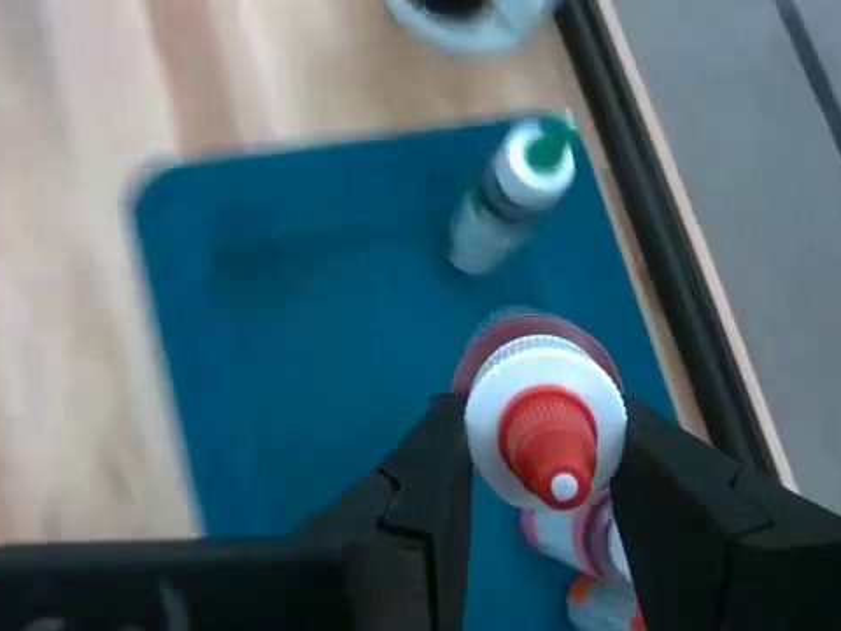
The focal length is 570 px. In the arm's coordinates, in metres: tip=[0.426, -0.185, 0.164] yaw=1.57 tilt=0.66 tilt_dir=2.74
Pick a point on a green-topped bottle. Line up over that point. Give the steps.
Green-topped bottle: pixel (514, 193)
Where the gripper would land: (538, 416)
Gap right in the picture: about 0.029 m (measured in the arm's xy plane; from this camera angle, the point appears left of the landing spot)
Gap up in the picture: about 0.095 m
Picture right, in the arm's axes = (cos(yaw), sin(yaw)) = (cos(1.57), sin(1.57)) = (0.001, 1.000)
Picture up, in the arm's axes = (-sin(yaw), cos(yaw)) = (-1.000, 0.001)
Move = gap right * picture right + gap up * picture up = 0.029 * (0.001, 1.000) + 0.095 * (-1.000, 0.001) = (-0.095, 0.029) m
Target = tip + move = (0.426, -0.185) + (-0.095, 0.029) = (0.331, -0.156) m
Length of the move = sqrt((-0.095)^2 + 0.029^2) = 0.099 m
Already lined up (within 0.02 m)? 0.099 >= 0.02, so no
